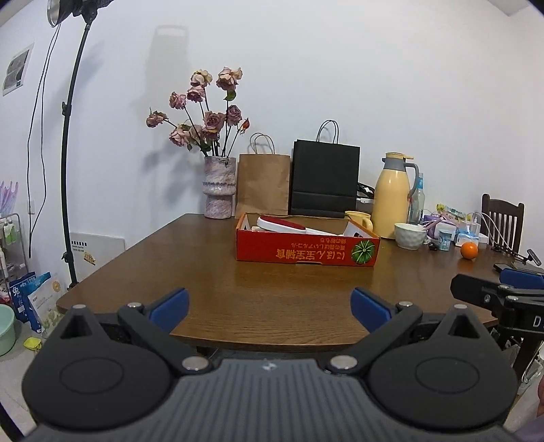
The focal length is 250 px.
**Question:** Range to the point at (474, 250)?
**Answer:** 0.623 m

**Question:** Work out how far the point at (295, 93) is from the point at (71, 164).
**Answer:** 1.189 m

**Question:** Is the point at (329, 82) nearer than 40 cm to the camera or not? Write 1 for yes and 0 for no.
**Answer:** 0

